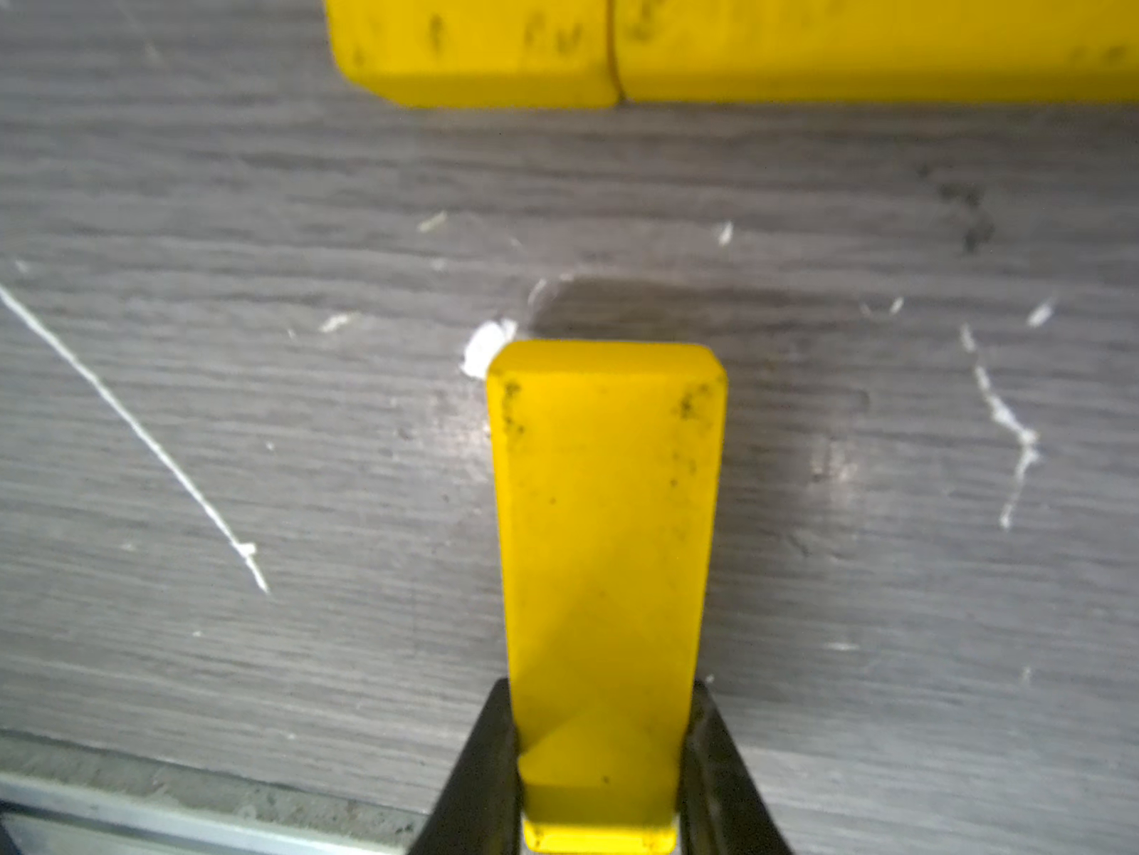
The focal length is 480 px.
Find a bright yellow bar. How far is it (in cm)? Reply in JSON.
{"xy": [611, 725], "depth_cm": 7.7}
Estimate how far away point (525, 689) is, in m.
0.074
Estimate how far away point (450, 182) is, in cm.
6.5
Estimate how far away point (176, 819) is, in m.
0.134
